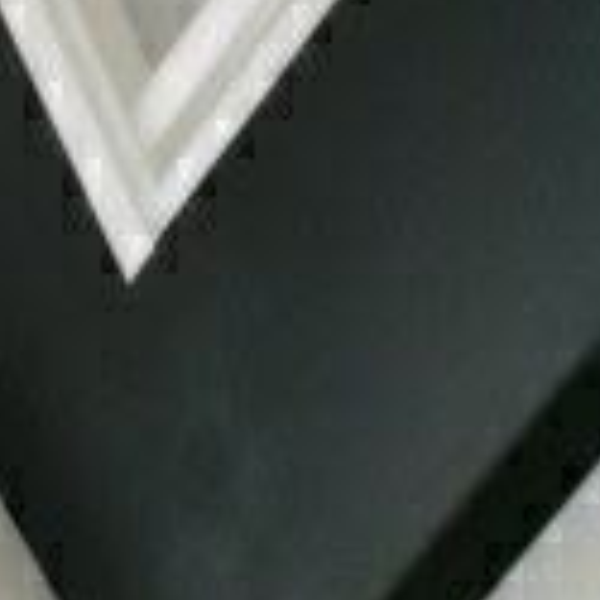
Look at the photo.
I need to know which is nearer the camera, pixel [324, 117] or pixel [132, 180]. Tell me briefly.
Between pixel [324, 117] and pixel [132, 180], the lens is nearest to pixel [132, 180].

I need to know which is nearer the camera, pixel [189, 103] or pixel [69, 204]. Tell me briefly.
Between pixel [189, 103] and pixel [69, 204], the lens is nearest to pixel [189, 103].

I need to know which is nearer the camera, pixel [108, 165] or pixel [7, 463]. Tell me briefly.
Between pixel [108, 165] and pixel [7, 463], the lens is nearest to pixel [108, 165].

Check: pixel [588, 540] nearer than 30 cm to camera? Yes or no?
yes

From pixel [324, 117], how far is pixel [7, 463]? Tell me briefly.
The real-world distance between pixel [324, 117] and pixel [7, 463] is approximately 10.3 cm.

